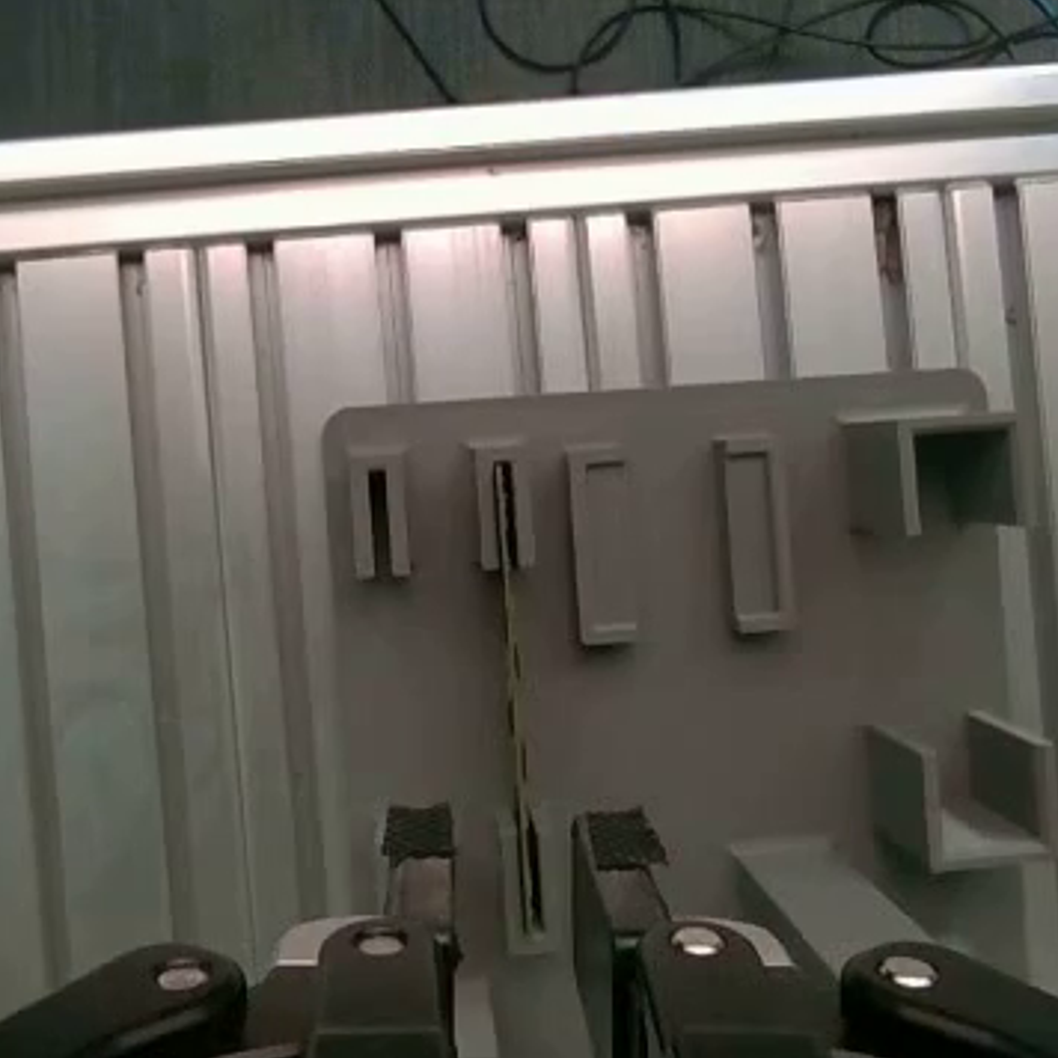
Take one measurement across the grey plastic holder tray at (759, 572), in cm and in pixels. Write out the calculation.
Real span ≈ 20.5 cm
Edges: (338, 696), (1000, 650)
Apparent span = √((1000 - 338)² + (696 - 650)²) = 664 px
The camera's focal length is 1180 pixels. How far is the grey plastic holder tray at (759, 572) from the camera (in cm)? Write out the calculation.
Distance from the camera = focal length · real span / apparent span = 1180 · 20.5 / 664 = 36.4 cm
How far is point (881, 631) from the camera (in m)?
0.363
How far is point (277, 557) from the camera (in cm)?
36.6
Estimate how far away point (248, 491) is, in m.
0.366
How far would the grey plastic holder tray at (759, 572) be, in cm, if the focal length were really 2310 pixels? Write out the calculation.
Distance from the camera = focal length · real span / apparent span = 2310 · 20.5 / 664 = 71.3 cm
